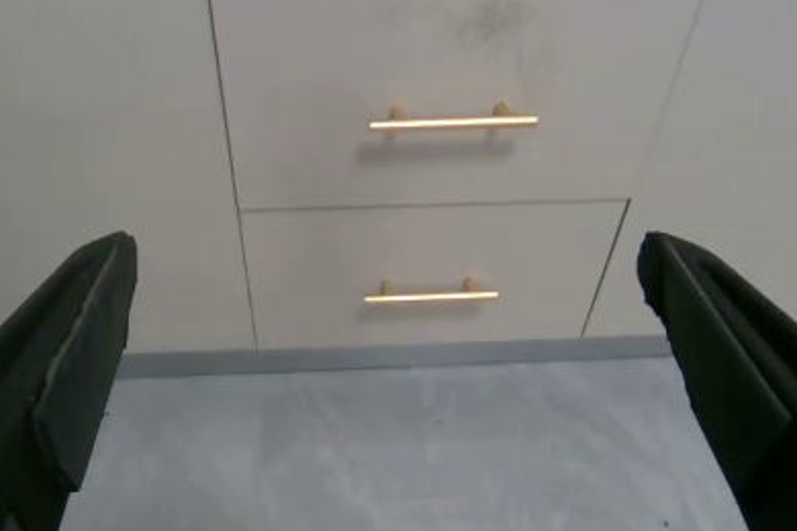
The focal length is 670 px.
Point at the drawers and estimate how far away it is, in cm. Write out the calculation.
Pixel: (452, 92)
Opposite edges: (226, 100), (663, 87)
Size in the image = sqrt((663 - 226)^2 + (100 - 87)^2) = 437 px
True size: about 42.4 cm
Depth = focal length * true size / size in the image = 670 * 42.4 / 437 = 65.0 cm
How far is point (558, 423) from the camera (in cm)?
81.5
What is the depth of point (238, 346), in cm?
87.3
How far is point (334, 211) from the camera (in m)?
0.722
